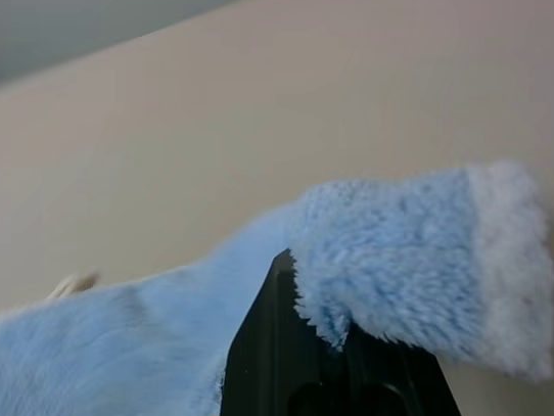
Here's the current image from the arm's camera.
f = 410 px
Of the spot at (254, 344) and the spot at (137, 337), the one nearer the lens is the spot at (254, 344).
The depth of the spot at (53, 369) exceeds that of the spot at (291, 327) by 58 millimetres.
The distance from the camera to the spot at (474, 278) comes out to 58 millimetres.
The camera depth at the spot at (372, 367) is 57 millimetres.
The spot at (291, 325) has a depth from the camera of 62 millimetres.
The spot at (254, 344) lies at a distance from the spot at (291, 325) of about 7 millimetres.
